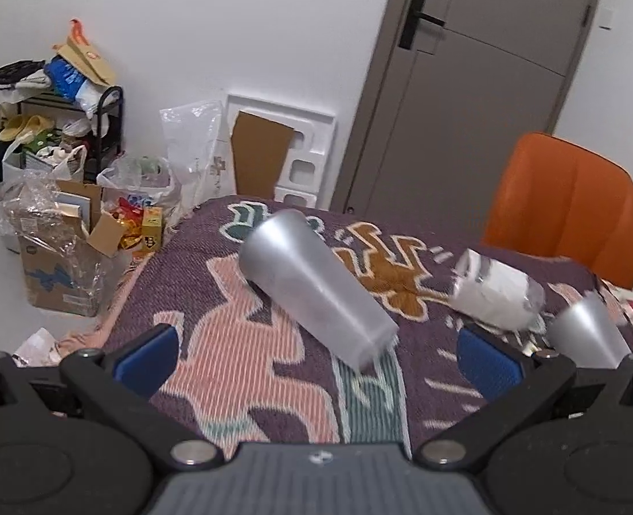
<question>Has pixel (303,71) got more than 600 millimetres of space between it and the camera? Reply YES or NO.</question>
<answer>YES</answer>
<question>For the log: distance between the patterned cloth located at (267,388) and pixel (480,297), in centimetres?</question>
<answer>approx. 24.8 centimetres</answer>
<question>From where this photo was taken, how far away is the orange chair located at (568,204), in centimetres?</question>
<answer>approx. 83.9 centimetres</answer>
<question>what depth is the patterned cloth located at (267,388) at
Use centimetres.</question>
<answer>approx. 32.8 centimetres</answer>
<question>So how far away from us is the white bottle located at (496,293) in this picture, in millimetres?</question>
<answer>approx. 428 millimetres</answer>
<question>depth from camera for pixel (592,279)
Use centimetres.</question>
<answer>approx. 60.3 centimetres</answer>
